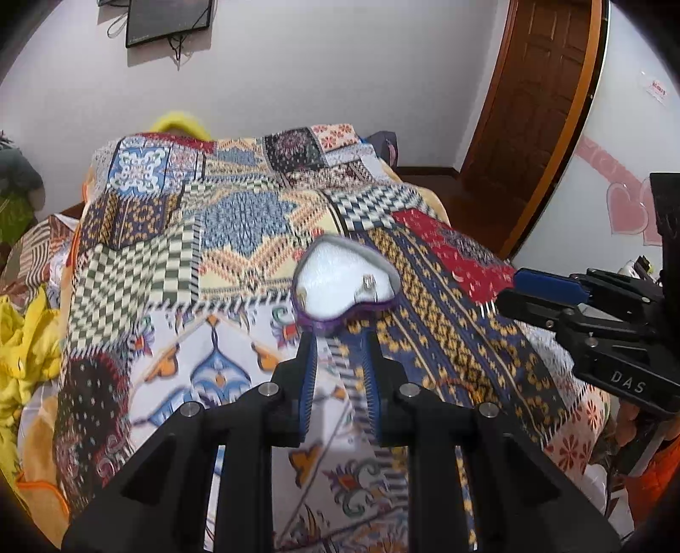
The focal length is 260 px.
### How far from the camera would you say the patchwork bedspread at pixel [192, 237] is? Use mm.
Its depth is about 266 millimeters.

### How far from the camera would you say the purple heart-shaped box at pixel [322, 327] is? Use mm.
Its depth is about 215 millimeters.

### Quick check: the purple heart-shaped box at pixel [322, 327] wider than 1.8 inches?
Yes.

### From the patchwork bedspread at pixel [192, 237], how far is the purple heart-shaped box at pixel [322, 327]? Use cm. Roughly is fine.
roughly 19 centimeters

